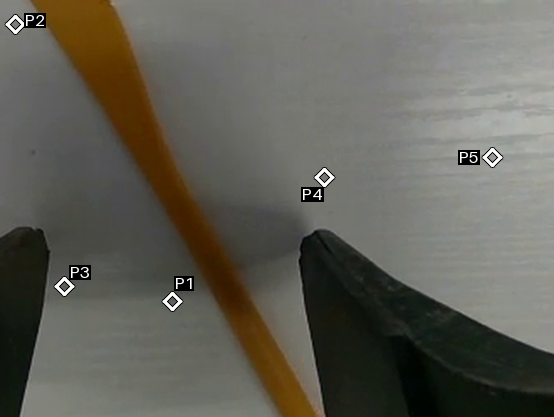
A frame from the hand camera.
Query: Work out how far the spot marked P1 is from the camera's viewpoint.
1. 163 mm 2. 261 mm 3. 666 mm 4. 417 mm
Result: 1
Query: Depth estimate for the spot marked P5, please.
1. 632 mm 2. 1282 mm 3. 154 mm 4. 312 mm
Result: 3
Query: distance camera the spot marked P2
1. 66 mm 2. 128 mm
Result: 2
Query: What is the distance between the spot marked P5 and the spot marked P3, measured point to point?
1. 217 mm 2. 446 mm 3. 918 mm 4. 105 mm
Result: 4
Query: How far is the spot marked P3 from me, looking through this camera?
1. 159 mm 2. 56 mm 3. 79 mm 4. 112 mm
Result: 1
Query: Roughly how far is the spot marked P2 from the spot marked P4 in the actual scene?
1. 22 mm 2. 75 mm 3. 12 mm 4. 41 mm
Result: 2
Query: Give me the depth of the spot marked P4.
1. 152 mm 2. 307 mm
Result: 1
